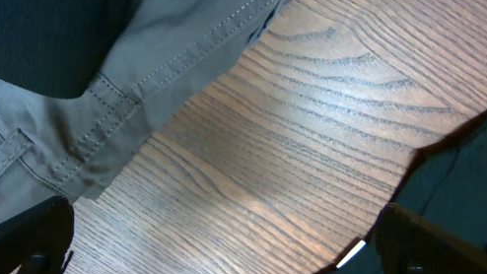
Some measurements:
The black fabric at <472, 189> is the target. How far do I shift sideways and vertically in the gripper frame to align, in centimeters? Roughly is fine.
Right by 16cm and down by 7cm
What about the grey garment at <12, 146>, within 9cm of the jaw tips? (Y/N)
N
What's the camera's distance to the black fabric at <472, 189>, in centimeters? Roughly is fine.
21cm
